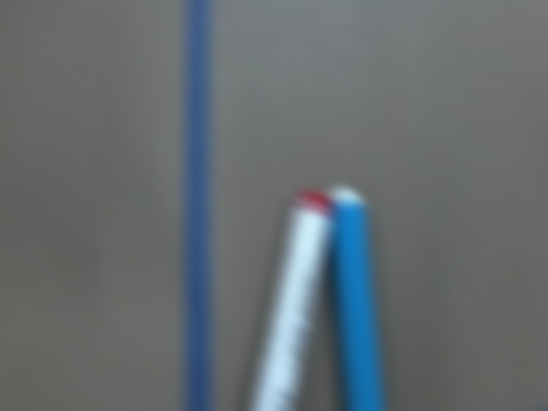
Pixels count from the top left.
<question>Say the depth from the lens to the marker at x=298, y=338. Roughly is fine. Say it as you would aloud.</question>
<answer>two hundred fifty millimetres</answer>
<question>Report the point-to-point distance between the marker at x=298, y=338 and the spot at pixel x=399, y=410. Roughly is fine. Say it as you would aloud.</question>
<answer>sixty-four millimetres</answer>
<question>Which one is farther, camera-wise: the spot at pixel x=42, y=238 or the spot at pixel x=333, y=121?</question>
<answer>the spot at pixel x=333, y=121</answer>
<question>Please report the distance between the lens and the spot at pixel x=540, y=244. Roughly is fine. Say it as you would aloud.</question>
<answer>three hundred four millimetres</answer>
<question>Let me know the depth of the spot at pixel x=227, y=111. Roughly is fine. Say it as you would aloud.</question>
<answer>two hundred sixty-five millimetres</answer>
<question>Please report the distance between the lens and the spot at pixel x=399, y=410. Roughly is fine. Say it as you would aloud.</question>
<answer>two hundred seventy-four millimetres</answer>
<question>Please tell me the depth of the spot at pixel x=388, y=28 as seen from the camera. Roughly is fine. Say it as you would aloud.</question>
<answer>two hundred ninety-two millimetres</answer>
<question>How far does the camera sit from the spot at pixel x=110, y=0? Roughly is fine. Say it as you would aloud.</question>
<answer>two hundred fifty-five millimetres</answer>
